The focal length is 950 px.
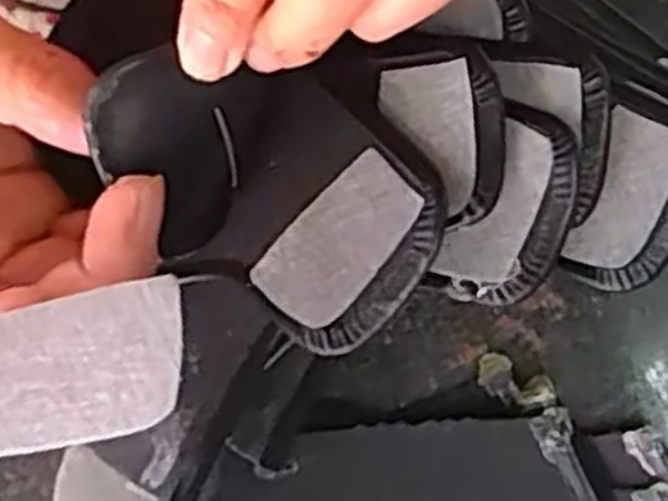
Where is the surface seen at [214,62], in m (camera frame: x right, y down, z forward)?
(-0.024, -0.041, 0.220)

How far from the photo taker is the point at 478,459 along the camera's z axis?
0.243 meters

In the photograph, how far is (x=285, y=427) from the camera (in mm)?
250

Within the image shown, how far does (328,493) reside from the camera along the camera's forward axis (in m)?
0.251

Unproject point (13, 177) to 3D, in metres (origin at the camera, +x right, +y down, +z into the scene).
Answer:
(-0.075, -0.019, 0.270)

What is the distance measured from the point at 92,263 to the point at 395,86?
3.21 inches

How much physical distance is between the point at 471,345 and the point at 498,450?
31mm

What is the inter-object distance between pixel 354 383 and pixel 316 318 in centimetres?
3.8

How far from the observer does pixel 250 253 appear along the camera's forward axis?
25.7 cm

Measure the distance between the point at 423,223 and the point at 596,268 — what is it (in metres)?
0.045

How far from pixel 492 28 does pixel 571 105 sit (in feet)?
0.116

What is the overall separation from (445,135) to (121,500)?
0.411ft

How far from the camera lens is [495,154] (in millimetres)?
235

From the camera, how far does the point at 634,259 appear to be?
228 millimetres

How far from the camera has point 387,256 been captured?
23.3cm

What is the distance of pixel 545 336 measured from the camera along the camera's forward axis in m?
0.254

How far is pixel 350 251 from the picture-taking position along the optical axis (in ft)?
0.786

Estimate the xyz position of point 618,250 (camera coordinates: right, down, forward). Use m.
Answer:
(0.071, 0.001, 0.231)
